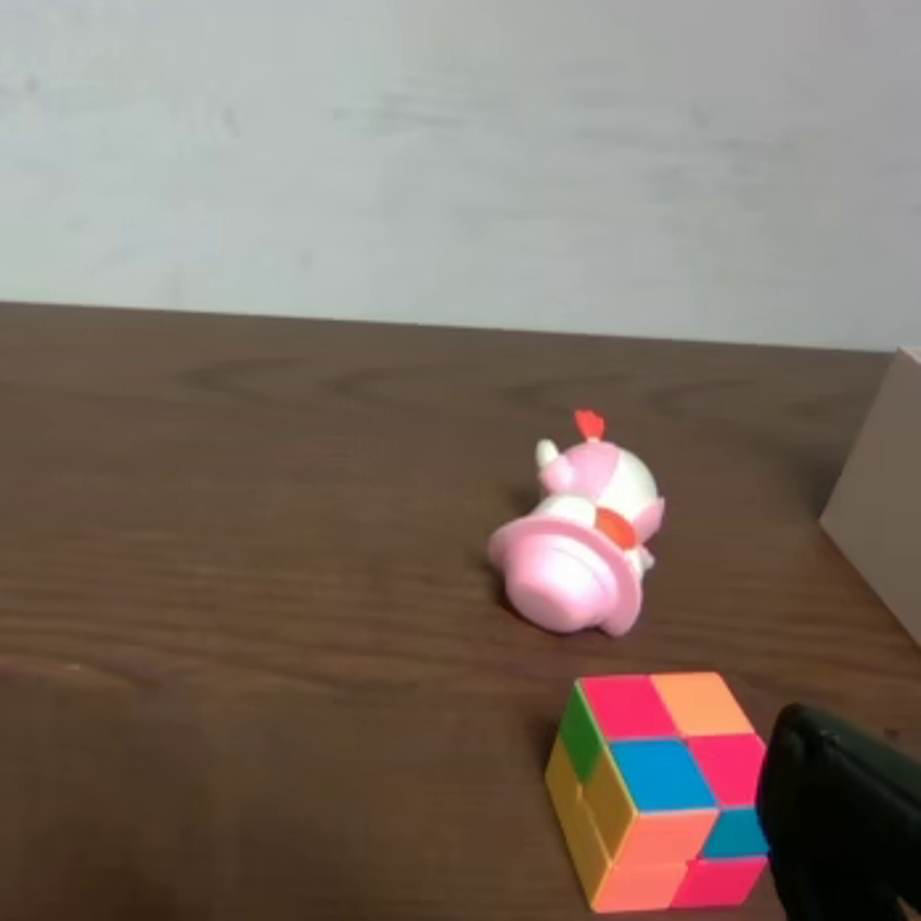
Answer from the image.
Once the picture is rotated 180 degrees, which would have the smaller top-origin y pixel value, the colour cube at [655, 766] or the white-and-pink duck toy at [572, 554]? the colour cube
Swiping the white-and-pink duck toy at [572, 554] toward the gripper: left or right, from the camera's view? left
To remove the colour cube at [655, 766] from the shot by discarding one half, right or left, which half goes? right
